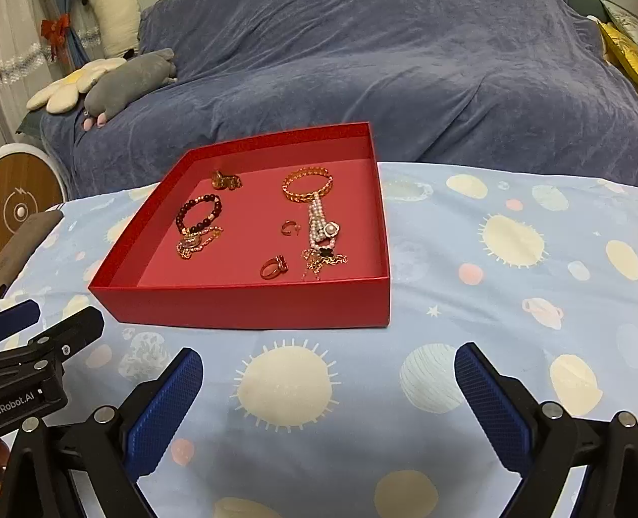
<question>If you stretched a string from point 177,392 straight to point 153,348, how long would it be?
(A) 236 millimetres
(B) 156 millimetres
(C) 357 millimetres
(D) 541 millimetres</question>
<answer>B</answer>
<question>What's the range from the camera to point 546,196?
(A) 139 millimetres
(B) 275 millimetres
(C) 70 millimetres</question>
<answer>B</answer>
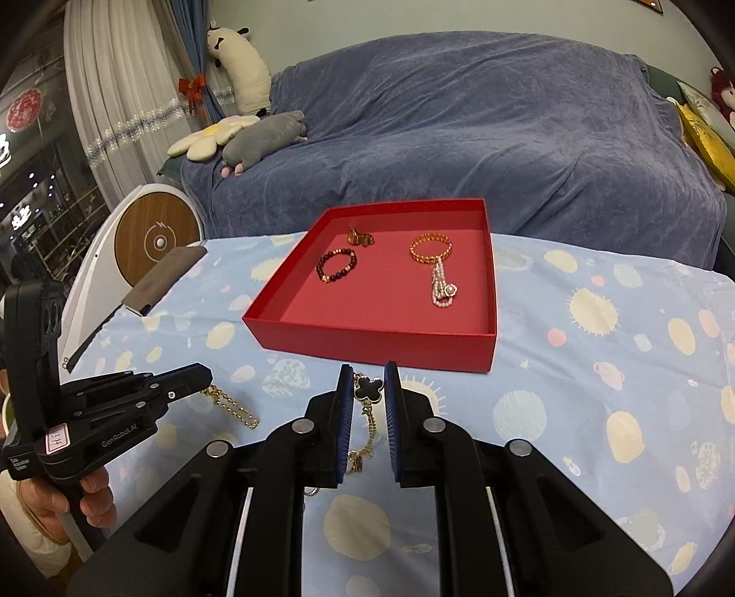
<question>If you stretched a string from point 293,104 straight to point 334,156, how long would it be?
(A) 438 millimetres
(B) 748 millimetres
(C) 257 millimetres
(D) 1278 millimetres</question>
<answer>B</answer>
<question>What's the range from the camera to point 334,156?
(A) 1557 millimetres
(B) 883 millimetres</question>
<answer>B</answer>
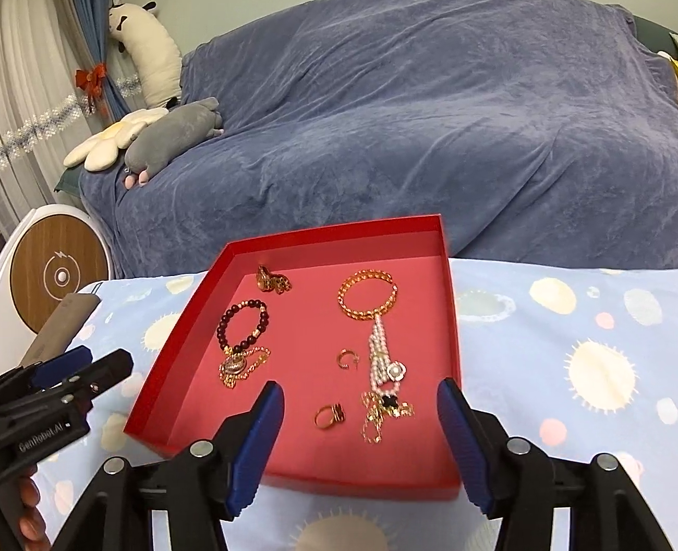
<question>If you stretched a string from point 153,67 straight to point 186,66, how long would it be?
(A) 248 millimetres
(B) 168 millimetres</question>
<answer>A</answer>
<question>What's the range from the camera to point 299,352?
(A) 461 millimetres
(B) 271 millimetres</question>
<answer>B</answer>
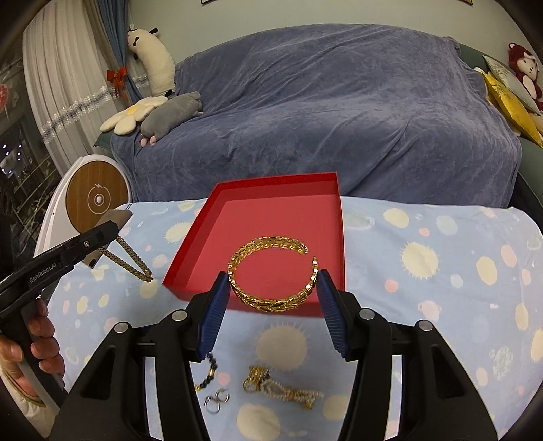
<question>If you stretched a string from point 267,110 straight to point 179,178, how long would it be?
(A) 554 millimetres
(B) 3064 millimetres
(C) 979 millimetres
(D) 1732 millimetres</question>
<answer>A</answer>
<question>What's the range from the camera to point 350,183?
(A) 163 millimetres
(B) 345 millimetres
(C) 729 millimetres</question>
<answer>C</answer>
